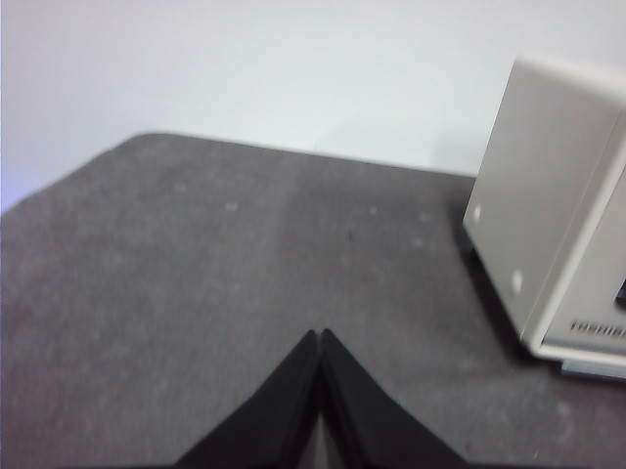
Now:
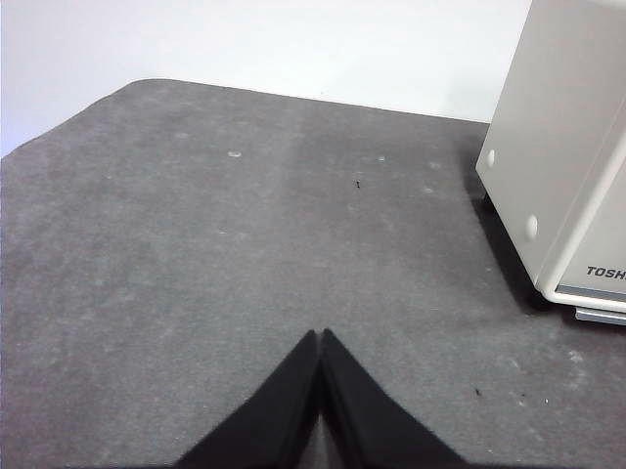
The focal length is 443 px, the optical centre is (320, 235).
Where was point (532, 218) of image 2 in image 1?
[517, 273]
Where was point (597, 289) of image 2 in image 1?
[581, 344]
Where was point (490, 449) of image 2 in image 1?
out of view
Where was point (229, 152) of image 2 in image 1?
[226, 205]
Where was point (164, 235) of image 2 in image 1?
[161, 288]
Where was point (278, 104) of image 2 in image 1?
[274, 157]
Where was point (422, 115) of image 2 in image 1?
[411, 169]
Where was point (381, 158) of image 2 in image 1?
[373, 211]
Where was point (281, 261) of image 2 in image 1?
[275, 313]
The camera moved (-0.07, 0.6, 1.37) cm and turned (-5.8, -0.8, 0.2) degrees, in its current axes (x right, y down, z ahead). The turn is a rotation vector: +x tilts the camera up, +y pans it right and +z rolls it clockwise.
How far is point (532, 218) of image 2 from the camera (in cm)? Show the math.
Match in image 1: (517, 273)
Lens distortion: small
Without the rotation = (517, 273) rotated by (5.8, 0.8, -0.2) degrees = (524, 227)
Disparity in y = 227 - 218 = 9 px, too small to triangulate
Depth by eye ≈ 32.4 cm
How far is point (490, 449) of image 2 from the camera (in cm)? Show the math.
Match in image 1: out of view, so can't triangulate
Depth by eye ≈ 23.3 cm
